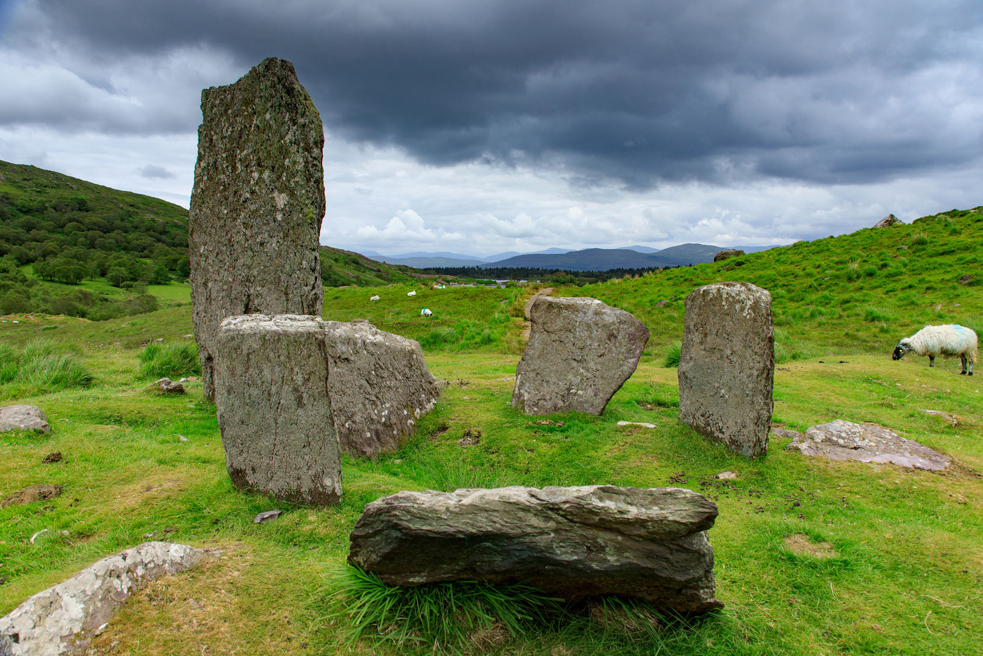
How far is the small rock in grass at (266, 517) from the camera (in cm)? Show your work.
Opposite edges: (254, 518), (280, 514)
Physical size ≈ 25.5 cm
Size in the image = √((280 - 254)² + (518 - 514)²) = 26 px
Focal length ≈ 480 px
Distance = focal length · physical size / size in the image = 480 · 25.5 / 26 = 470.8 cm
